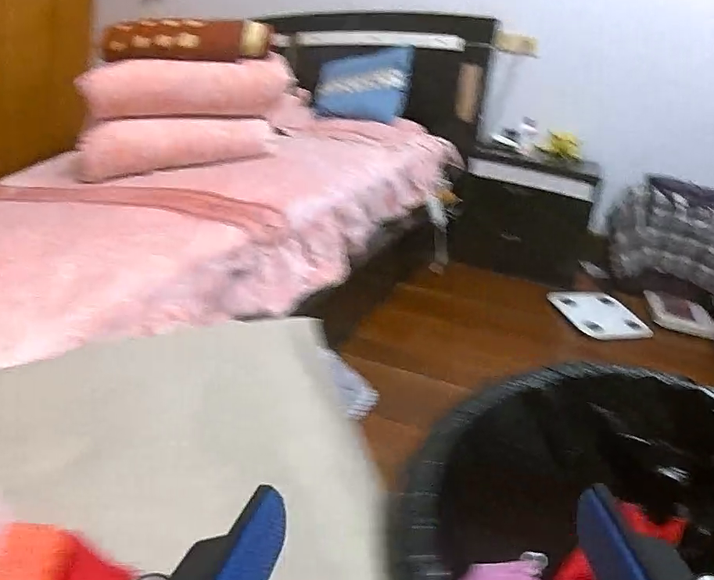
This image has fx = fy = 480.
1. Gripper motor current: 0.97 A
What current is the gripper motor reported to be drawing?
The gripper motor is drawing 0.97 A.
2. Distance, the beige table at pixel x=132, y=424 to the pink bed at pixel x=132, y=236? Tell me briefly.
I'd say 60.3 centimetres.
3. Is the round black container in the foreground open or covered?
It is open at the top.
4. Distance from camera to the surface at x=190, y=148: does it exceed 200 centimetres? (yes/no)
No.
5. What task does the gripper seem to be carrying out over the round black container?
Putting items into a bin
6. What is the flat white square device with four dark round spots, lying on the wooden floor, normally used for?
Weighing yourself
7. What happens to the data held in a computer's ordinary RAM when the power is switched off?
The data is lost because ordinary RAM is volatile.
